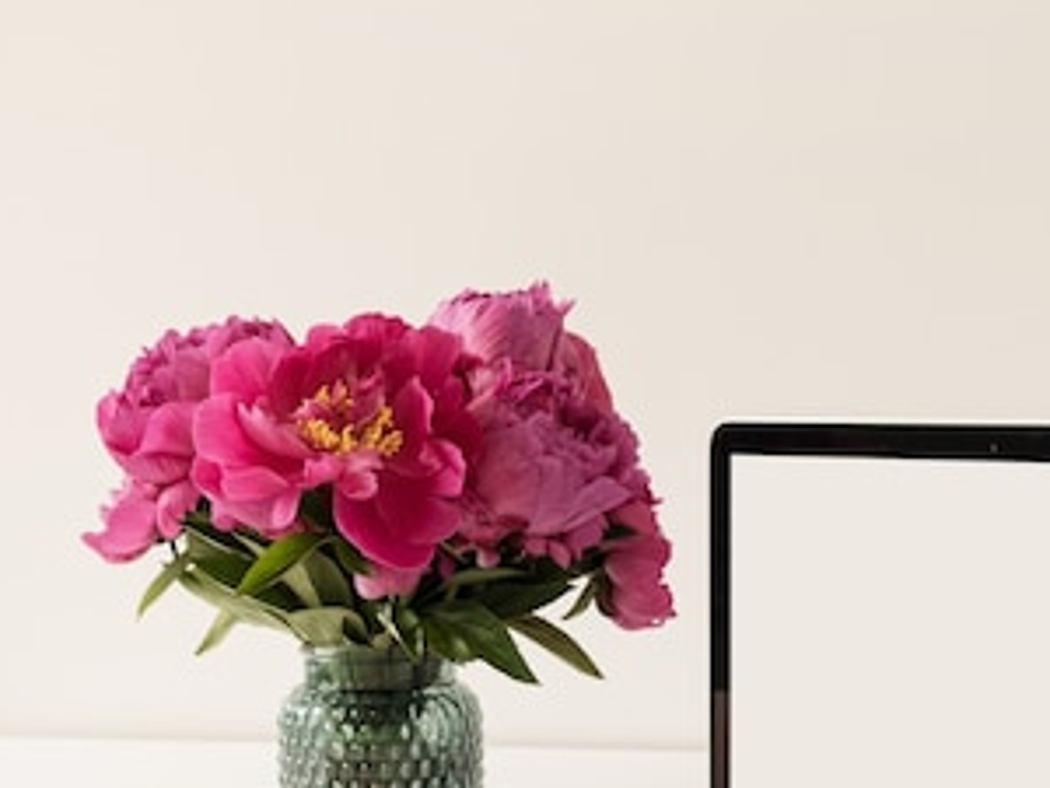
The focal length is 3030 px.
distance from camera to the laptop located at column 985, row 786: 1.22 metres
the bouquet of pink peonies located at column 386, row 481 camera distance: 1.22 metres
